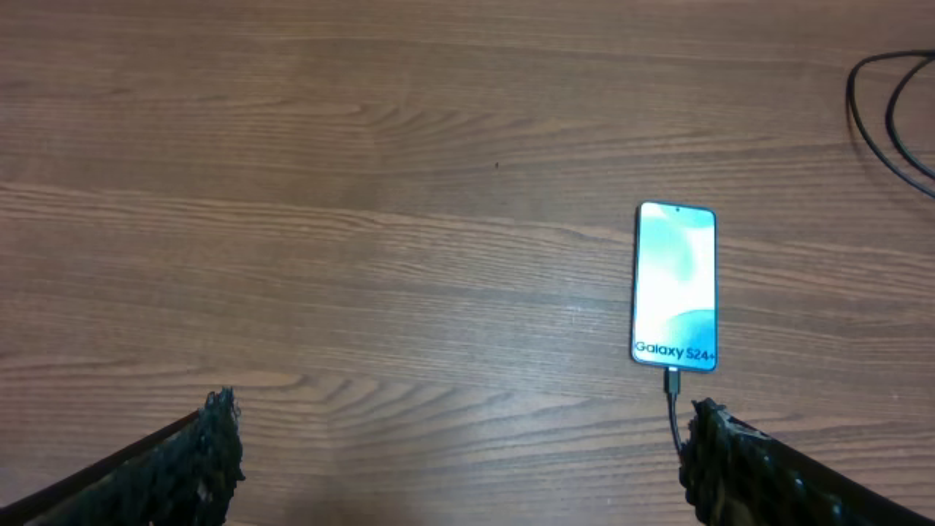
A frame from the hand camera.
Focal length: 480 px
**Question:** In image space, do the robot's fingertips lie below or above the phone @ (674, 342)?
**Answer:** below

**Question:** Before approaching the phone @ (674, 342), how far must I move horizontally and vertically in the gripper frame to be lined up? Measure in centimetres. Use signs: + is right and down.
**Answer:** [18.5, 17.8]

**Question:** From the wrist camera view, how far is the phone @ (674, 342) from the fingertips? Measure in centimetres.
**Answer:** 38.0

